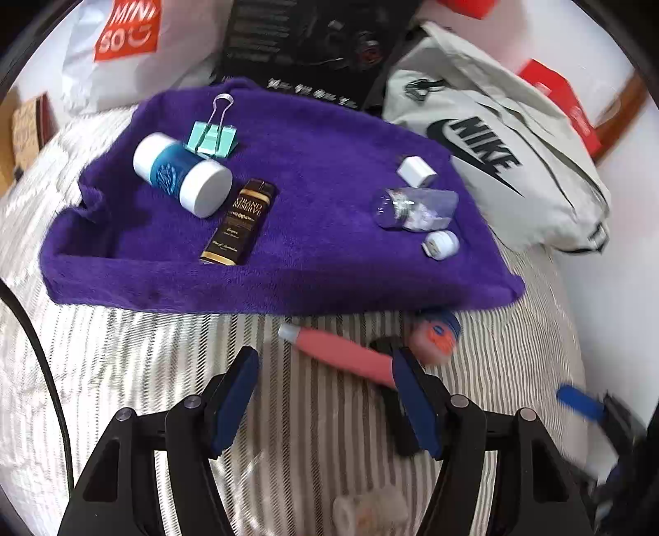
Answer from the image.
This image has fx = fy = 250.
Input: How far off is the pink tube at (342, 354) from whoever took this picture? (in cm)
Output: Approx. 13.1 centimeters
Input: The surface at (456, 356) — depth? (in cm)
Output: Approx. 17.5 centimeters
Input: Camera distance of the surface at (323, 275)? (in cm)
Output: Approx. 12.2 centimeters
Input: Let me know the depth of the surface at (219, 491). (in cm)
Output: Approx. 9.0 centimeters
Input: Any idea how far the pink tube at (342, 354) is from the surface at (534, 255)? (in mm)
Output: Approx. 412 millimeters
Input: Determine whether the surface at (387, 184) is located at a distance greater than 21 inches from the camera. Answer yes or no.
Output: No
